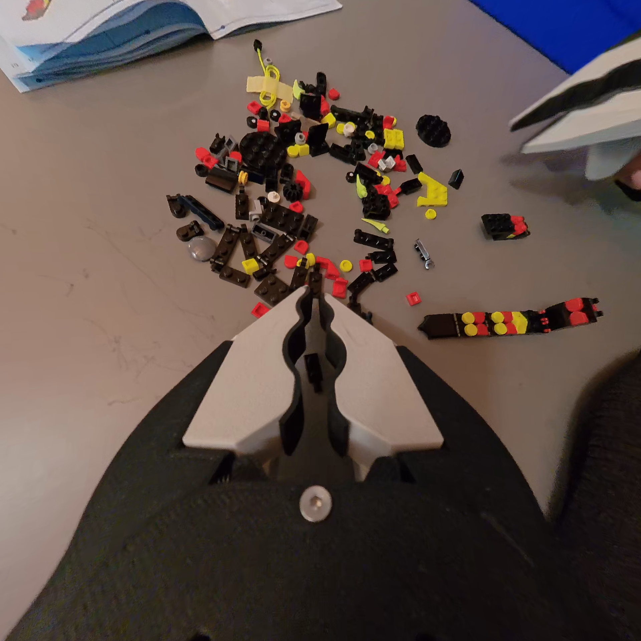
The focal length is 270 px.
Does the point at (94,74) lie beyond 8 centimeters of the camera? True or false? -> true
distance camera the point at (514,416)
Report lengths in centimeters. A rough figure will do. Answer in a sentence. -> Looking through the camera, the point at (514,416) is about 18 centimeters away.
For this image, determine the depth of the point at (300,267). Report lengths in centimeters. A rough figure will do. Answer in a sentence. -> From the lens, the point at (300,267) is about 16 centimeters away.
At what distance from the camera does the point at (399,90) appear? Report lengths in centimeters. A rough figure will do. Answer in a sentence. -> In this image, the depth of the point at (399,90) is roughly 24 centimeters.
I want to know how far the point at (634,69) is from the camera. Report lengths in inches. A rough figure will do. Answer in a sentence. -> The point at (634,69) has a depth from the camera of 7 inches.
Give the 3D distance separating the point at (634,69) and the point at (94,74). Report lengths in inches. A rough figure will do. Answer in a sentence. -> A straight line from the point at (634,69) to the point at (94,74) would be 14 inches long.
